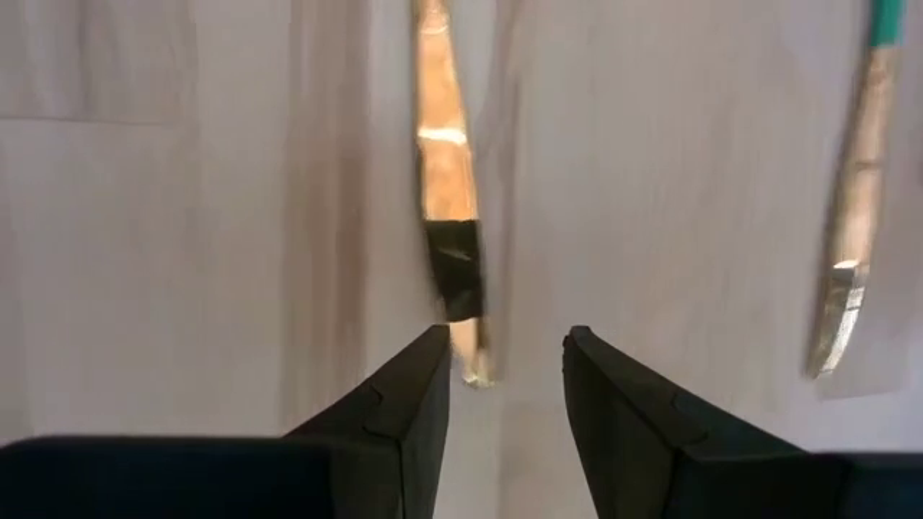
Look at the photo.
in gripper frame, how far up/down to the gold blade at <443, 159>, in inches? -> 1.4in up
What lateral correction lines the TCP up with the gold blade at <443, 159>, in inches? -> 0.7in to the left
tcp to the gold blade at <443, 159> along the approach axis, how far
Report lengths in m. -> 0.051m
